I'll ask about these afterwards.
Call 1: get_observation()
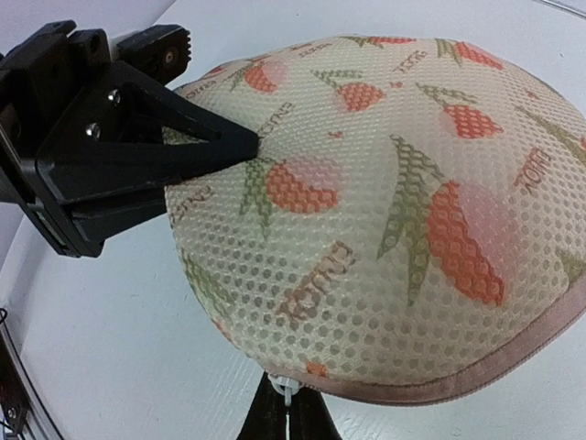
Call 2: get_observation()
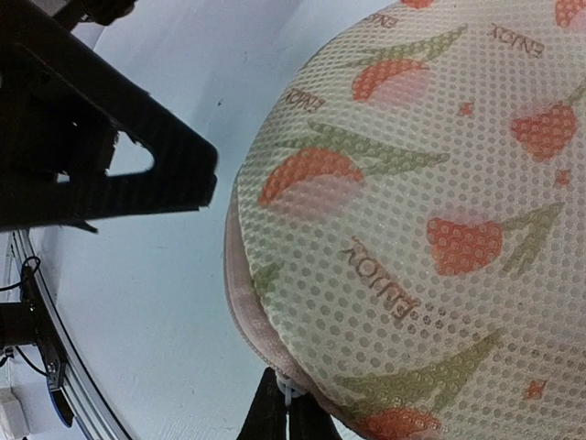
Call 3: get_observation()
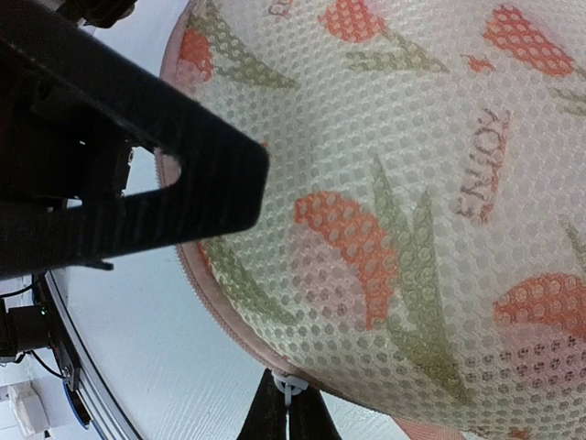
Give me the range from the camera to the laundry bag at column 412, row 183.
approx. 6.0 cm
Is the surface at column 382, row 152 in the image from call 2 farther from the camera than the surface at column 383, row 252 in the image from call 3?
yes
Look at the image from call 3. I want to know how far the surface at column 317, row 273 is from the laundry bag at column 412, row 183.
approx. 2.8 cm
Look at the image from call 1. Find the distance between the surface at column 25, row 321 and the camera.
approx. 32.1 cm
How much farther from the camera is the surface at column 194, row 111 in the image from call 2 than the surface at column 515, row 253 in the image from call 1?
16.6 cm
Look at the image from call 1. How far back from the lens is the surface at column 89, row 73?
approx. 10.4 cm
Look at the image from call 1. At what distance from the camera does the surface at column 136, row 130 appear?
approx. 12.5 cm
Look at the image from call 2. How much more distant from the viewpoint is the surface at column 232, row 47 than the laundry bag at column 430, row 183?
approx. 14.0 cm
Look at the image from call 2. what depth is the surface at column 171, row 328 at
approx. 21.9 cm
